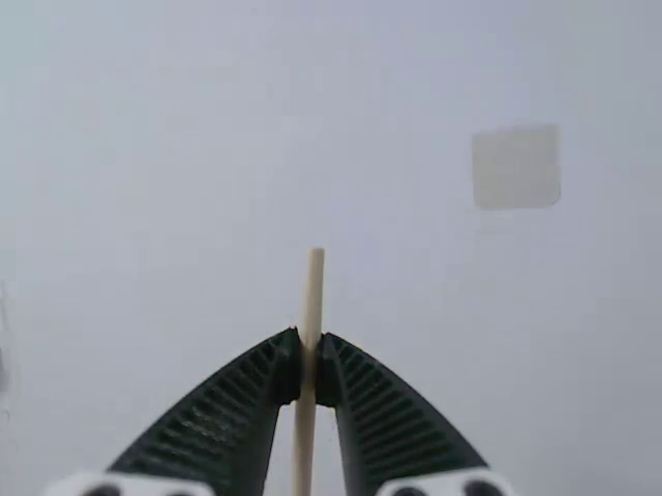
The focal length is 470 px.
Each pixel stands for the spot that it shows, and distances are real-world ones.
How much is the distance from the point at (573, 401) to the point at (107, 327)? 43 cm
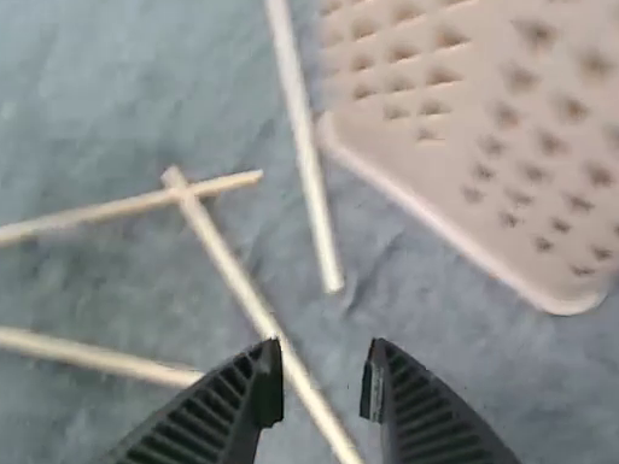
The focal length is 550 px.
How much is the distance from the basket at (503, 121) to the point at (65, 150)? 19 cm
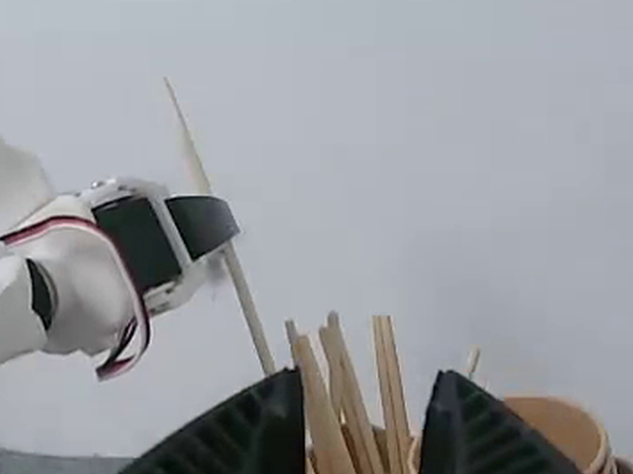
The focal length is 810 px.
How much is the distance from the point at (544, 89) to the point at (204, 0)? 25 cm
